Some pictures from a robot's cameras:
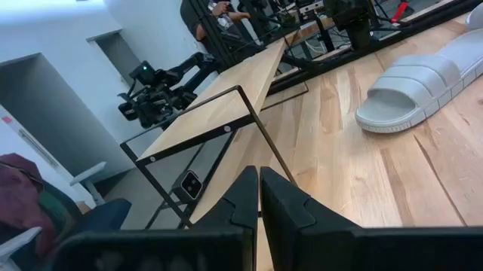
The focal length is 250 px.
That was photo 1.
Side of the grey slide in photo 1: right.
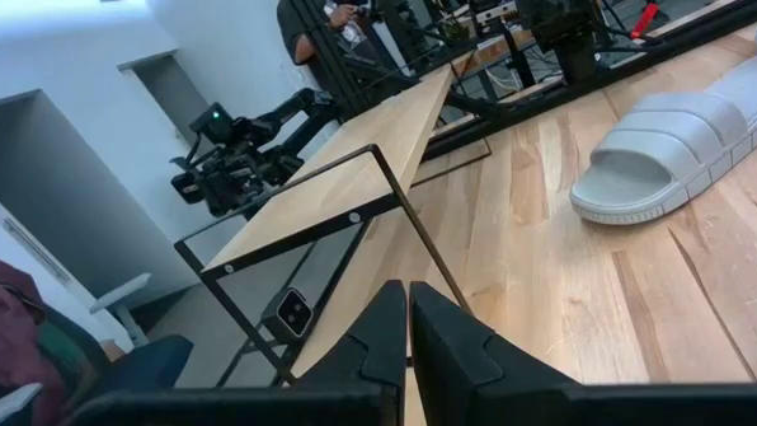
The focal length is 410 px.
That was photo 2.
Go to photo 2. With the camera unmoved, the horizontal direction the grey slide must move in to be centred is left.
